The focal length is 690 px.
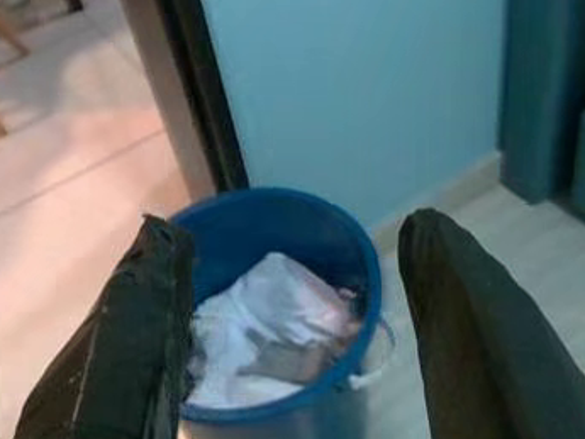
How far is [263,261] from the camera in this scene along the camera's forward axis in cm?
87.6

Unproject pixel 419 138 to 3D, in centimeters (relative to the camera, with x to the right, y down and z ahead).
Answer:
(17.4, -11.4, 97.3)

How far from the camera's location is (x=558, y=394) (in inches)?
2.77

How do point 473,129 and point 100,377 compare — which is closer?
point 100,377

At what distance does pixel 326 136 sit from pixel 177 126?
0.625 feet

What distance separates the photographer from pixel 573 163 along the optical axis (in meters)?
1.018

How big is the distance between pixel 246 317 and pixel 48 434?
0.804m

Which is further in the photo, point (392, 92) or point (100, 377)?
point (392, 92)

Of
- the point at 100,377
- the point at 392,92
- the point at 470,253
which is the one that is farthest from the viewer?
the point at 392,92

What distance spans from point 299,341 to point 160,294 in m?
0.755

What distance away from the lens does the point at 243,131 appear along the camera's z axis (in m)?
0.785

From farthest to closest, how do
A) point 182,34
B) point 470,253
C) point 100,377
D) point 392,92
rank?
point 392,92 > point 182,34 > point 470,253 > point 100,377

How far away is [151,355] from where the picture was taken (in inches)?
2.80

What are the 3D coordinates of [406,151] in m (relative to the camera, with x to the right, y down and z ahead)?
(0.155, -0.095, 0.971)

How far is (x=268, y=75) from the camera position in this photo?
758 millimetres

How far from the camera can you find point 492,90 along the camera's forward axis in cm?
99.9

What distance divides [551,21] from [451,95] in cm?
15.4

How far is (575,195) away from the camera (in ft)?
3.409

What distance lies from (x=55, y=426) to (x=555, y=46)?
0.929 metres

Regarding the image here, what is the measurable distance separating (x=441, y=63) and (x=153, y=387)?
88.6cm

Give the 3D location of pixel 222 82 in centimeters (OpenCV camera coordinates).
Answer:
(-7.4, -14.7, 73.1)

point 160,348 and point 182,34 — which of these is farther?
point 182,34

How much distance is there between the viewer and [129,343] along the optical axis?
7.2 cm
